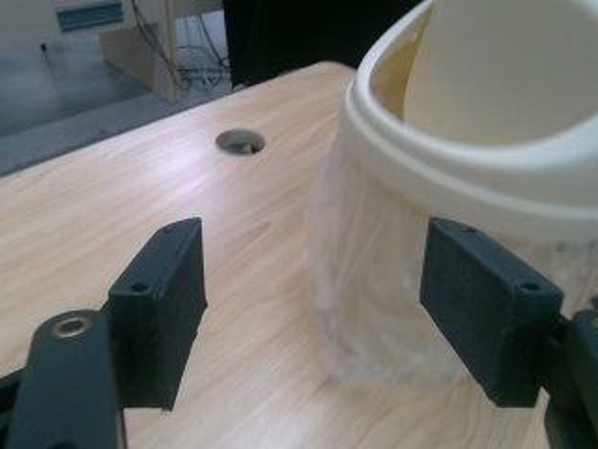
Determine whether the spot at pixel [546, 62] is positioned farther from the camera than the bag @ [363, 281]. Format: JSON
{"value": false}
The spot at pixel [2, 264] and the spot at pixel [410, 182]: which is further from the camera? Format: JSON
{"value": "spot at pixel [2, 264]"}
Order the spot at pixel [555, 275] and the spot at pixel [249, 58] by distance to the camera: which is closest? Format: JSON
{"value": "spot at pixel [555, 275]"}
Taking depth into account, what's the distance between the bag @ [363, 281] and the spot at pixel [410, 182] in inches? Format: JSON
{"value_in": 2.4}
Estimate the distance from the camera to the spot at pixel [430, 214]. [inches] Format: JSON
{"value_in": 6.2}
How much distance lies between the spot at pixel [546, 62] and the spot at pixel [249, 58], point to point in inches? Format: JSON
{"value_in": 57.3}
i need the depth for the spot at pixel [75, 178]
[inches] Format: JSON
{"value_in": 13.3}
